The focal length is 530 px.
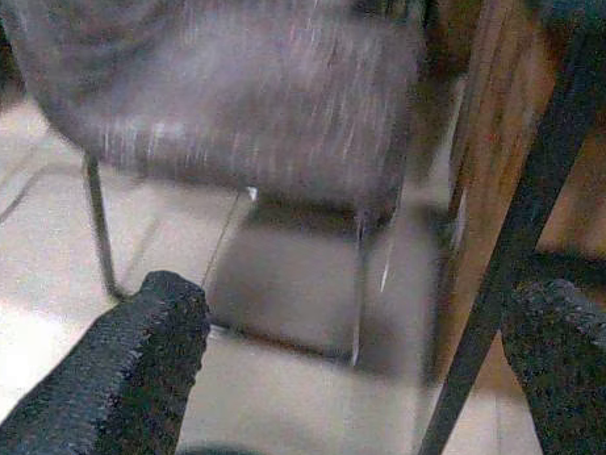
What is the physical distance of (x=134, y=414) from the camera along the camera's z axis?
67 mm

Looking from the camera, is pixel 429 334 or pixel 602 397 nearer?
pixel 602 397

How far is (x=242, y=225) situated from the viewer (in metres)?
1.063

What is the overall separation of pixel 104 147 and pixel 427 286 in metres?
0.575

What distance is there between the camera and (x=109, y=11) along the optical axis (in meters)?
0.711

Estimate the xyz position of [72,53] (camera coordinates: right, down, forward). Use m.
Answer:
(-0.277, -0.209, 0.656)

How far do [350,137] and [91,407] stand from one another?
574 millimetres

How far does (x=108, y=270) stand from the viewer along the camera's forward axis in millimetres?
889

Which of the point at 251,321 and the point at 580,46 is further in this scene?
the point at 251,321

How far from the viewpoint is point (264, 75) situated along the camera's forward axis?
2.375 ft

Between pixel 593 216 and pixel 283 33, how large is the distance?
0.521m

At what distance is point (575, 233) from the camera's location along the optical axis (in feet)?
1.656

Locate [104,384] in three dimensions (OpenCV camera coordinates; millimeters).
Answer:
(-24, 19, 64)

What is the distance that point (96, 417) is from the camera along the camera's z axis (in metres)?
0.060

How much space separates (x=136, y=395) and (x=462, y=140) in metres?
0.987

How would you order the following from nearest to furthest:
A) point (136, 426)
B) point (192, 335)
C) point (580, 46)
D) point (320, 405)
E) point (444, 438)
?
point (136, 426) < point (192, 335) < point (580, 46) < point (444, 438) < point (320, 405)

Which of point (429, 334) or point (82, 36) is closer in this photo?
point (82, 36)

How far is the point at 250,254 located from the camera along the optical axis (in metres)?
1.008

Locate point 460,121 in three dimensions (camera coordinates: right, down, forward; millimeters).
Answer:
(315, -211, 1059)

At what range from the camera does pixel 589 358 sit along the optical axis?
0.073 m

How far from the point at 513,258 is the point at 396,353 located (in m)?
0.459

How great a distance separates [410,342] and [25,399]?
2.776 feet

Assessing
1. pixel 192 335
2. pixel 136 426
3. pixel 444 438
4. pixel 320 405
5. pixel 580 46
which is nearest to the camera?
pixel 136 426
